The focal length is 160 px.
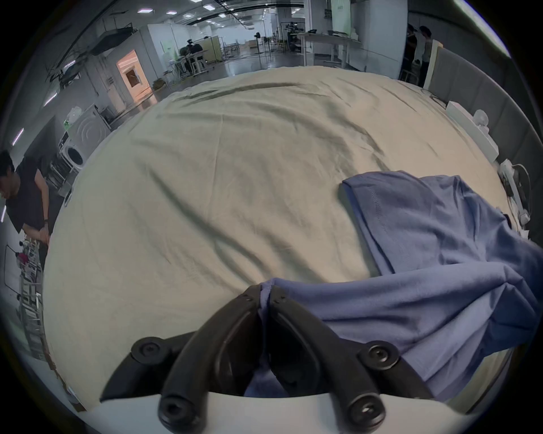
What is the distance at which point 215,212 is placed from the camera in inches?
5.75

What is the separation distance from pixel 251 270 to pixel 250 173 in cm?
9.9

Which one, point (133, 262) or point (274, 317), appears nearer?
point (274, 317)

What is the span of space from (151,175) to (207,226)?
0.493ft

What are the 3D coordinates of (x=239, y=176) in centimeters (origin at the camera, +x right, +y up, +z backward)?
(-3.4, 4.4, -16.5)

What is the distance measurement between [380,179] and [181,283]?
21.1 cm

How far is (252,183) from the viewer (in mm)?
158

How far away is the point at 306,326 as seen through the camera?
61 mm

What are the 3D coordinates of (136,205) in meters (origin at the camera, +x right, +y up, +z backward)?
(-0.182, 0.016, -0.167)

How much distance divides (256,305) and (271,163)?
14.0 centimetres

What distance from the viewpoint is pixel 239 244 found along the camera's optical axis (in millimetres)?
129

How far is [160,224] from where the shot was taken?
0.147m

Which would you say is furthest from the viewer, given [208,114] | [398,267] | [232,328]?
[208,114]

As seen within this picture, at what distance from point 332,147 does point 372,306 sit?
17.2 cm

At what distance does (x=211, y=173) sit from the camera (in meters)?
0.172

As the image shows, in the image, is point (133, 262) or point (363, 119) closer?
point (133, 262)

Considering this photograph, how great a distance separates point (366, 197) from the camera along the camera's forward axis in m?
0.131

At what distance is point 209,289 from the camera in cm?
11.3

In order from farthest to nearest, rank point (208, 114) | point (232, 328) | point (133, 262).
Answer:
point (208, 114) > point (133, 262) > point (232, 328)

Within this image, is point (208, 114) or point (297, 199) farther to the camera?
point (208, 114)

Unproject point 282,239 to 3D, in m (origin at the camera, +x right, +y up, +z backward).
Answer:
(0.009, -0.017, -0.127)

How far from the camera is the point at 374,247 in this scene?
11.5 cm

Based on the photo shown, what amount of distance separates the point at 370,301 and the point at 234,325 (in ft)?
0.314
